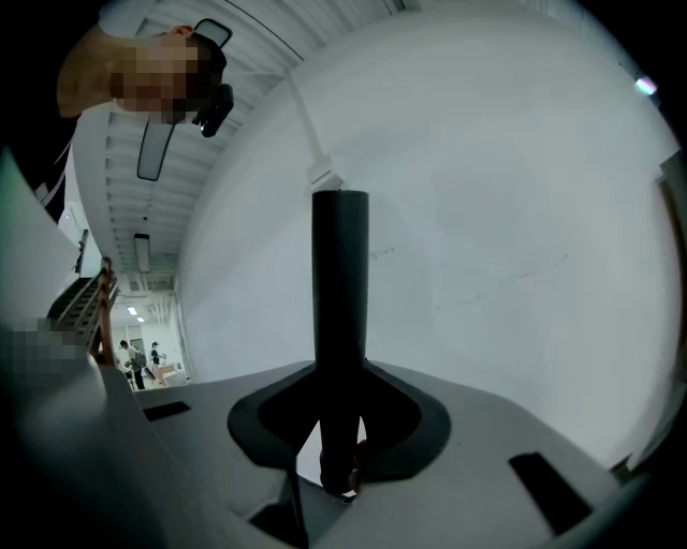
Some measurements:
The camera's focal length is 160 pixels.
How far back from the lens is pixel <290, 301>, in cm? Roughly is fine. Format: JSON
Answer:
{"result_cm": 50}
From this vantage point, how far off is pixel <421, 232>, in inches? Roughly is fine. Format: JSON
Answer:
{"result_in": 12}
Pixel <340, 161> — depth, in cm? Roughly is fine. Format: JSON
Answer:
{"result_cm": 40}
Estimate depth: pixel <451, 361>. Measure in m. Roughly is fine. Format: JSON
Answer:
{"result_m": 0.27}
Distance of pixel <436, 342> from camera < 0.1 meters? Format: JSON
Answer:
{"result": false}
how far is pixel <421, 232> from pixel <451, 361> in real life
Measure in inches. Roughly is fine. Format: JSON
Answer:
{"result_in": 11}
